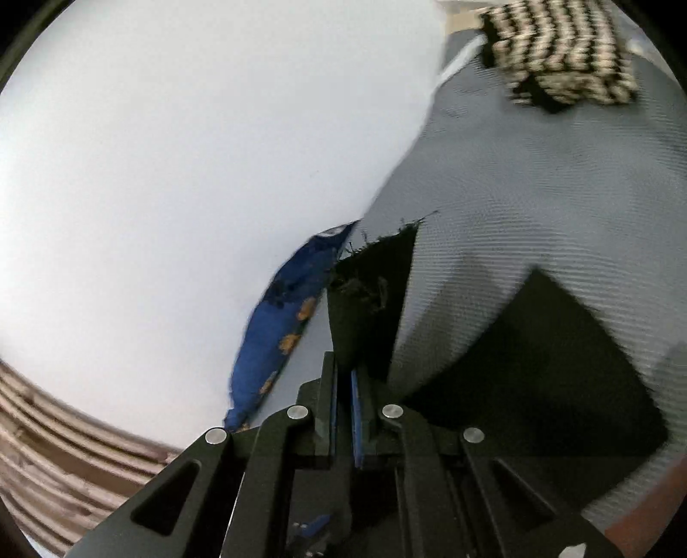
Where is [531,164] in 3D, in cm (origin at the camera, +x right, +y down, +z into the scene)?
(21.8, -14.2, 21.7)

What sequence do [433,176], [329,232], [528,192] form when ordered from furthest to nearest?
[329,232], [433,176], [528,192]

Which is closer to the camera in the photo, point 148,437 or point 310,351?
point 310,351

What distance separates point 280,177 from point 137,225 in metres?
0.38

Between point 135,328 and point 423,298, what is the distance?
82.5 cm

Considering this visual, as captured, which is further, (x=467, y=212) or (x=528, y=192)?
(x=467, y=212)

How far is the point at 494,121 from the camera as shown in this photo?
11.09 inches

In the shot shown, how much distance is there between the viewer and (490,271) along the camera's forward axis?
0.741 feet

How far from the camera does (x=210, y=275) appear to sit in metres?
0.61

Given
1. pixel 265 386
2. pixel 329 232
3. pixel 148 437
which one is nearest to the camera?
pixel 329 232

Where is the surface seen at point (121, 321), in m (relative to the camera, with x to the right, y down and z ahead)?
(-0.687, 0.102, 0.619)

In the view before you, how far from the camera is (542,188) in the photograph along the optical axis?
20.1 cm

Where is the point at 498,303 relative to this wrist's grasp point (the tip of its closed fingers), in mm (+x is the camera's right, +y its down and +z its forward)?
(142, -24, 79)

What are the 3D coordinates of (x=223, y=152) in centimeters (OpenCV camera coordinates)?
(-24.0, -28.2, 45.7)

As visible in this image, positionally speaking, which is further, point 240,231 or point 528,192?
point 240,231

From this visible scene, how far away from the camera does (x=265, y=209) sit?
54.5 cm

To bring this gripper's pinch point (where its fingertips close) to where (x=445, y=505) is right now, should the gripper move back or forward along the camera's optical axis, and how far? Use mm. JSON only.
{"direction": "back", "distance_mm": 84}

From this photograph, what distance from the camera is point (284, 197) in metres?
0.54

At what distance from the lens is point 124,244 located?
503 millimetres

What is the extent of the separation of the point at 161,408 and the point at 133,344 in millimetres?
403

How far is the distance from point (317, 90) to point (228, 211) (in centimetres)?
32.2

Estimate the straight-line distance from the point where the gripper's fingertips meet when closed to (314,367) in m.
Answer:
0.40

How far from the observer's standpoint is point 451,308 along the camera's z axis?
259 millimetres

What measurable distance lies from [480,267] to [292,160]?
42.4cm

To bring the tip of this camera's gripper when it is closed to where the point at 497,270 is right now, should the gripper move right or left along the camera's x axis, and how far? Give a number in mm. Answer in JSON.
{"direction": "right", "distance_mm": 148}

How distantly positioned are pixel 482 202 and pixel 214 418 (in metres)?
1.21

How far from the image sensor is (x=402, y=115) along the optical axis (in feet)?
1.50
